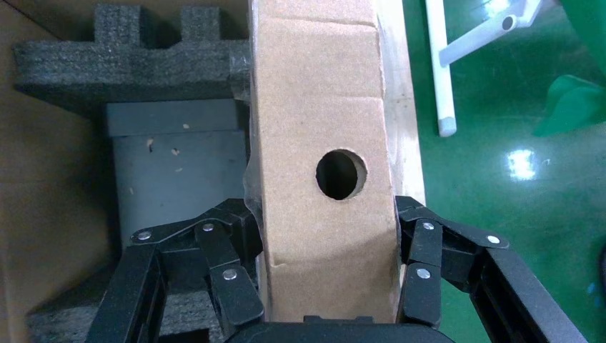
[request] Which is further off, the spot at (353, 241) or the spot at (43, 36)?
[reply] That's the spot at (43, 36).
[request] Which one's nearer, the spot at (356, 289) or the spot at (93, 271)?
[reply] The spot at (356, 289), by the look of it.
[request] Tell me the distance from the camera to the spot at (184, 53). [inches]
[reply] Its depth is about 12.1 inches.
